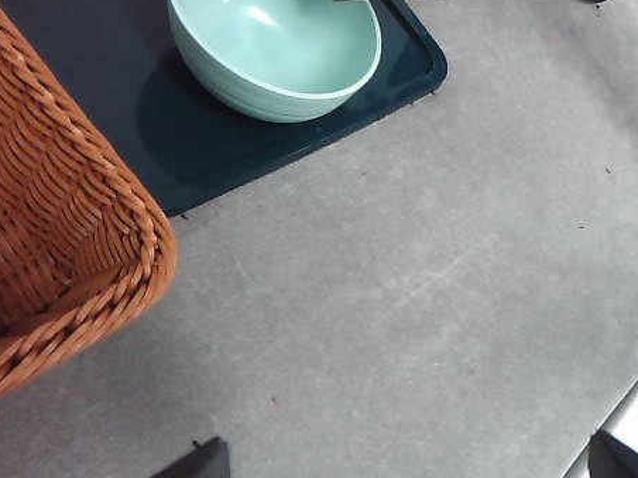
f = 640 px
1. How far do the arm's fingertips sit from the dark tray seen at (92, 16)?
14.1 inches.
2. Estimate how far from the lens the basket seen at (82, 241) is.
11.4 inches.
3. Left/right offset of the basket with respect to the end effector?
5.8 inches left.
